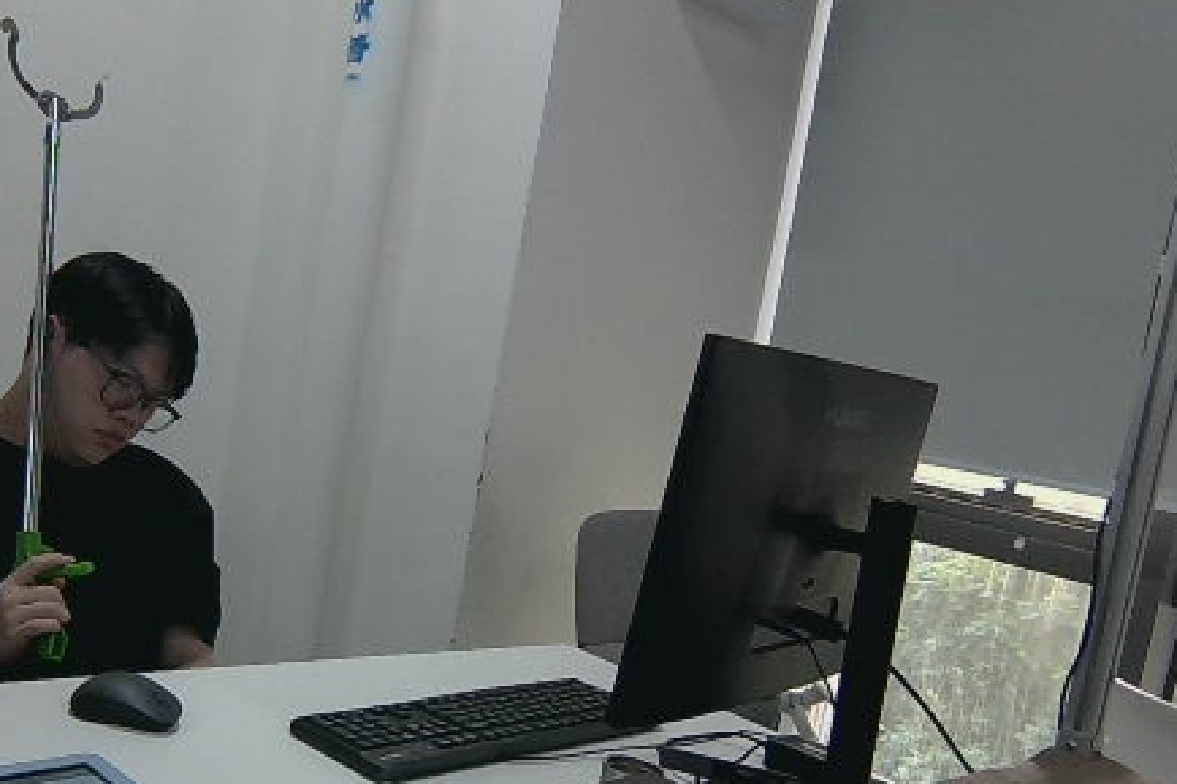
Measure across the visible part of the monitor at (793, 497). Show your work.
Real span: about 31.6 cm
Opposite edges: (746, 707), (825, 360)
Span in pixels = sqrt((825 - 746)^2 + (707 - 360)^2) = 356 px
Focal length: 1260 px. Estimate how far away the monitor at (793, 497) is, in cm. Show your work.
Depth = focal length * real span / span in pixels = 1260 * 31.6 / 356 = 111.8 cm
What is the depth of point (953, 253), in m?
2.628
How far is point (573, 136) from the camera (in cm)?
236.7
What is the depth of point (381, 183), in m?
2.501
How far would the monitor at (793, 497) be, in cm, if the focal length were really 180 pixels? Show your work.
Depth = focal length * real span / span in pixels = 180 * 31.6 / 356 = 16.0 cm
